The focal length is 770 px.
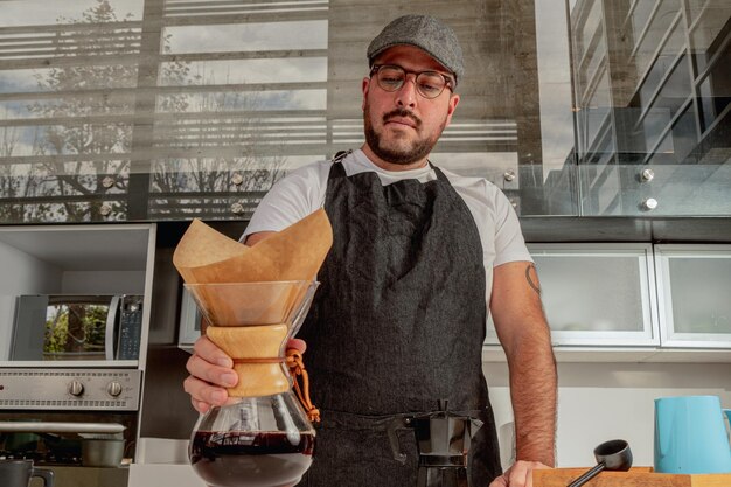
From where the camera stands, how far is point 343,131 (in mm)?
2736

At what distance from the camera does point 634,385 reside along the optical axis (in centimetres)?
298

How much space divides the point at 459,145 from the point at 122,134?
1.21 m

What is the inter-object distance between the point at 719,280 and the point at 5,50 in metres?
2.72

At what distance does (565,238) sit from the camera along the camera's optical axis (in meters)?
2.76

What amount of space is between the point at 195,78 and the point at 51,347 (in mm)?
1074

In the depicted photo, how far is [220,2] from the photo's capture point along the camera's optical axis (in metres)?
2.85

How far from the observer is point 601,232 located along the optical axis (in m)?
2.70

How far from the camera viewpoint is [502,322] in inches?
56.0

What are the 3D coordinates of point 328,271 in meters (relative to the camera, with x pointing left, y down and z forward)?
(0.06, 0.05, 1.33)

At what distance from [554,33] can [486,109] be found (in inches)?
14.5

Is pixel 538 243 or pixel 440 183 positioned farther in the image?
pixel 538 243

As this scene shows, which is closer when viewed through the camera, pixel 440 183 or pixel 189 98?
pixel 440 183

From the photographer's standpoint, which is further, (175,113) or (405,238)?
(175,113)

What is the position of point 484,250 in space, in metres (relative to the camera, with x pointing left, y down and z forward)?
(-0.22, 0.01, 1.45)

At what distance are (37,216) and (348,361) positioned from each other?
1.84 meters

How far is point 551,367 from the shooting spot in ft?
4.38

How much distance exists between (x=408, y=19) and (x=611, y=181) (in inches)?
54.4

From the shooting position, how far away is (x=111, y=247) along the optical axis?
2863mm

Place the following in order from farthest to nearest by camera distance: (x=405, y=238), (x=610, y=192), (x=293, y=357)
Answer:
(x=610, y=192), (x=405, y=238), (x=293, y=357)

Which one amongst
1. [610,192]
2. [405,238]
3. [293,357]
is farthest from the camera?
[610,192]

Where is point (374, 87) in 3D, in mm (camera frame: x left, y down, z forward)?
(-16, -294, 1451)

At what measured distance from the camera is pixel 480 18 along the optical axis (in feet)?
9.09
